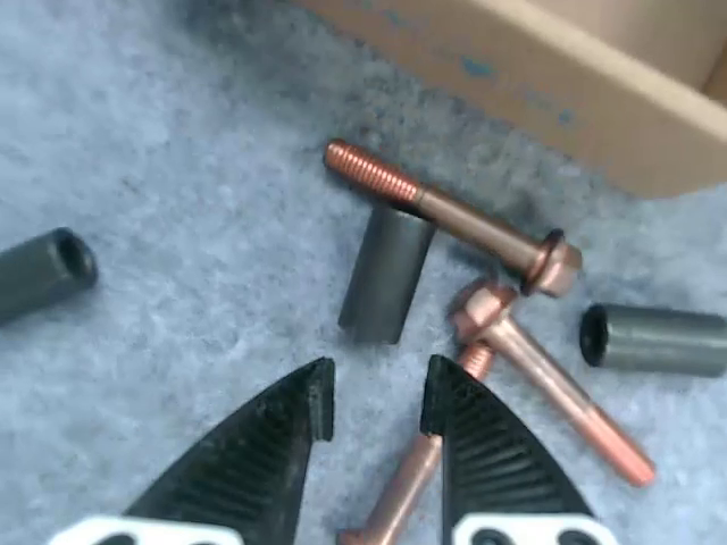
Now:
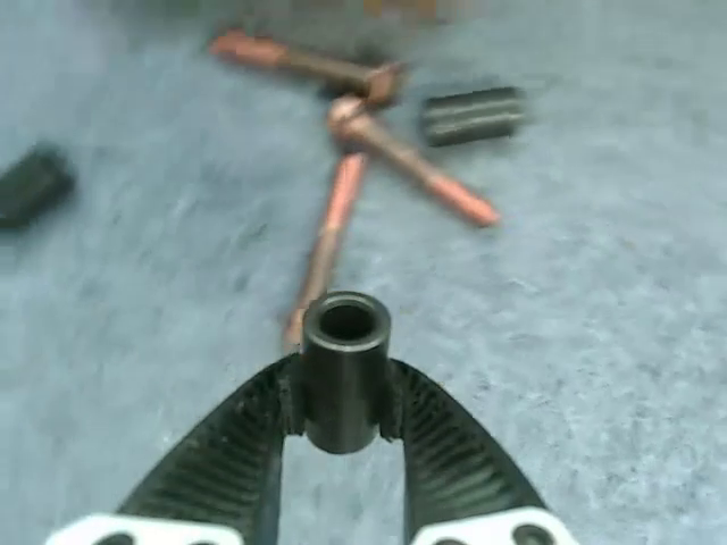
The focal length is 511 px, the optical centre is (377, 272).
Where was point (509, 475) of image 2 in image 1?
on the gripper
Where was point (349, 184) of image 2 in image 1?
hidden
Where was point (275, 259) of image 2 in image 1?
[345, 450]
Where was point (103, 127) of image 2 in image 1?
[156, 214]
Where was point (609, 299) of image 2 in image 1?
out of view
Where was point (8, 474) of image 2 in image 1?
out of view
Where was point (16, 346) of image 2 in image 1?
out of view
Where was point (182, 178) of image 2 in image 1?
[247, 311]
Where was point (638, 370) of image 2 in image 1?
out of view
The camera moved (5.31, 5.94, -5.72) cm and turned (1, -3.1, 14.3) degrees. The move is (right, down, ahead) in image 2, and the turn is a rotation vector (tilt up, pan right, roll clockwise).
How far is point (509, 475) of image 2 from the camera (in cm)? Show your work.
Same point in image 1: it moves with the camera, so can't triangulate
Depth by eye ≈ 8.6 cm
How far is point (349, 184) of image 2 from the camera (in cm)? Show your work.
Same point in image 1: hidden, so can't triangulate
Depth by eye ≈ 19.8 cm
